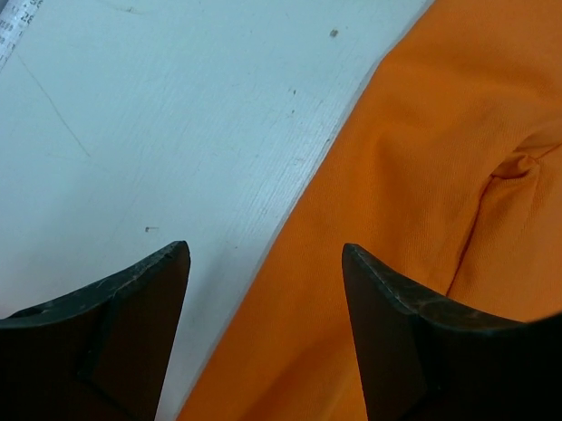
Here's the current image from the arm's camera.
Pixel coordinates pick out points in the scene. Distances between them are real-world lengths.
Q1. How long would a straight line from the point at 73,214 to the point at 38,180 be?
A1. 3.9 cm.

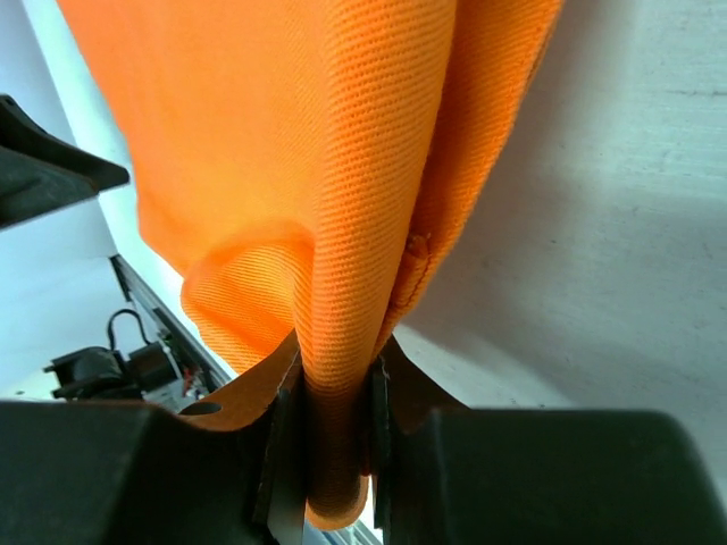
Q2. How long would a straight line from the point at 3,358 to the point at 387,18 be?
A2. 94.6 cm.

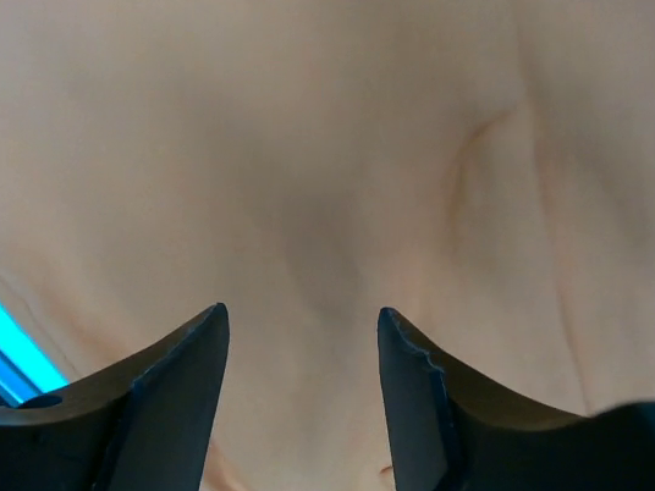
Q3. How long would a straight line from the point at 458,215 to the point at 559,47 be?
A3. 6.1 cm.

